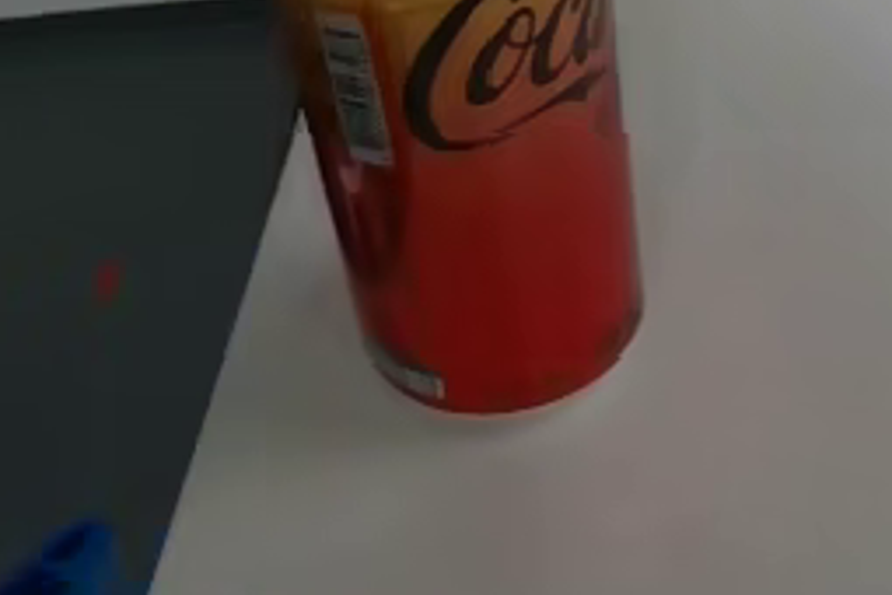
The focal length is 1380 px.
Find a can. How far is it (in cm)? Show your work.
Location: (449, 36)
Opposite edges: (309, 122), (615, 89)
Size in pixels = √((615 - 309)² + (122 - 89)²) = 308 px
Physical size ≈ 5.8 cm
Depth = focal length · physical size / size in pixels = 1380 · 5.8 / 308 = 26.0 cm
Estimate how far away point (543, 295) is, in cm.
27.7
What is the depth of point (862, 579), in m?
0.26
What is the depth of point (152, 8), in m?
1.87
